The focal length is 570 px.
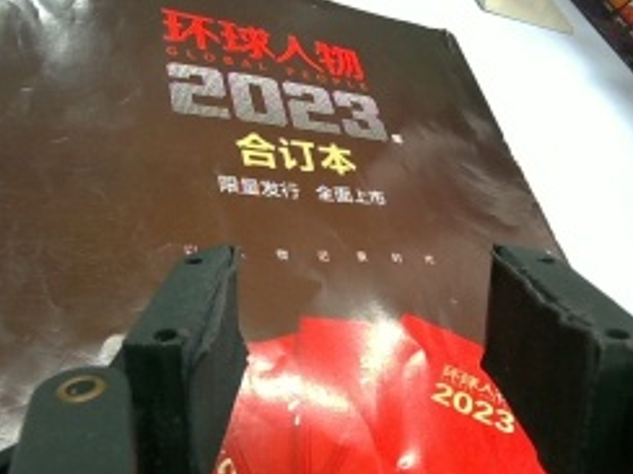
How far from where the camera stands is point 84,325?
0.124m

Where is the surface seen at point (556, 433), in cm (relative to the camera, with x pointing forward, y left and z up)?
(7.8, -3.3, -2.8)

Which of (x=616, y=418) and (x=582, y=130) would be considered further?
(x=582, y=130)

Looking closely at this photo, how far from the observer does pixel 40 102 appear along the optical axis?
6.00 inches

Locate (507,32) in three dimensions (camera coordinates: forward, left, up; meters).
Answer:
(0.316, -0.107, 0.115)

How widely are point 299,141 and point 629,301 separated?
144 mm

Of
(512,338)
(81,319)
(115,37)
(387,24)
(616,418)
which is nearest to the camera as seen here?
(616,418)

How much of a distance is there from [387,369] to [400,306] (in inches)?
0.85

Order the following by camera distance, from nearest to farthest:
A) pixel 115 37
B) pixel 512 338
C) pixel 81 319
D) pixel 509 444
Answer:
1. pixel 512 338
2. pixel 81 319
3. pixel 509 444
4. pixel 115 37

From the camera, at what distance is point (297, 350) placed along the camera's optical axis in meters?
0.143

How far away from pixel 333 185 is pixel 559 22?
261 mm

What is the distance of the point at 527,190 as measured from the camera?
9.17 inches

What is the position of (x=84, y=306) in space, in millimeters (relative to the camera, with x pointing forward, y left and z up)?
(127, 52, -16)

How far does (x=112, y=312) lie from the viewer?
0.422 feet

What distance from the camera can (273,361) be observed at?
0.455ft

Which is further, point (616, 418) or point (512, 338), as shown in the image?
point (512, 338)

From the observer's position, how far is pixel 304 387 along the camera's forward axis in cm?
13.8

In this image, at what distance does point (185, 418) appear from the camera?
68mm

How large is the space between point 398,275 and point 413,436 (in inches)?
1.94

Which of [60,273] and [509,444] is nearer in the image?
[60,273]

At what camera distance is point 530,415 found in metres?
0.086

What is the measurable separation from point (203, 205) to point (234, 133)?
0.105 feet

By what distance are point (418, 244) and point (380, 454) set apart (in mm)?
72
